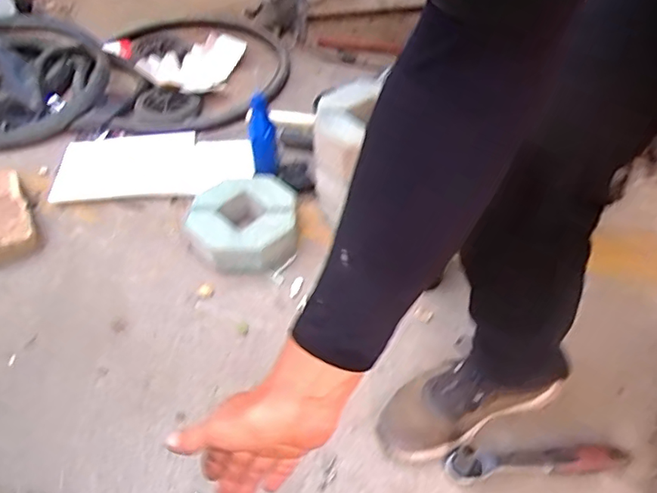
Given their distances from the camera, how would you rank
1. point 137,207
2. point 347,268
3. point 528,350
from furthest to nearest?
point 137,207 > point 528,350 > point 347,268

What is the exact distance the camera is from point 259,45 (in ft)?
4.722

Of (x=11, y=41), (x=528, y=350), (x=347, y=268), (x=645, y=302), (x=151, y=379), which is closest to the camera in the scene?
(x=347, y=268)

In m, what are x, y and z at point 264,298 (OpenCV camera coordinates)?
(-0.110, 0.089, 0.882)

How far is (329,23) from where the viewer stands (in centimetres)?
156.0

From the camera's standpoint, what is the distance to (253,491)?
457 millimetres

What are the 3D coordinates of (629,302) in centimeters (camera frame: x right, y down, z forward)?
(48.6, 9.0, 87.7)

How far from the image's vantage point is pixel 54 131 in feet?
3.777

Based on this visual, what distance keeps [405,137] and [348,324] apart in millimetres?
124

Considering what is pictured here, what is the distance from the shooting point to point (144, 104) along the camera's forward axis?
121.2 cm

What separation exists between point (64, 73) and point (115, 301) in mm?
724

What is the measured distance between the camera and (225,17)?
5.196 ft

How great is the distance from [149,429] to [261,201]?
18.13 inches

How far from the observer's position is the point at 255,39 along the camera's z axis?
1446 mm

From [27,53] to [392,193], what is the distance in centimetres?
125.3

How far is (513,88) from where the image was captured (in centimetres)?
29.4

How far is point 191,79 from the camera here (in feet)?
4.252

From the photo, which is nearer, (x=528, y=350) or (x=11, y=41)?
(x=528, y=350)

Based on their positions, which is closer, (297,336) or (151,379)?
(297,336)

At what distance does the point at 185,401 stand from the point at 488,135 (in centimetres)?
62.6

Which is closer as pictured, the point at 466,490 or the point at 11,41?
the point at 466,490

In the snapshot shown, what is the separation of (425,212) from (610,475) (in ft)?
1.927

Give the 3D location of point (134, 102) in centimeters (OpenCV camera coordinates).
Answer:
(-47.6, -35.3, 123.2)
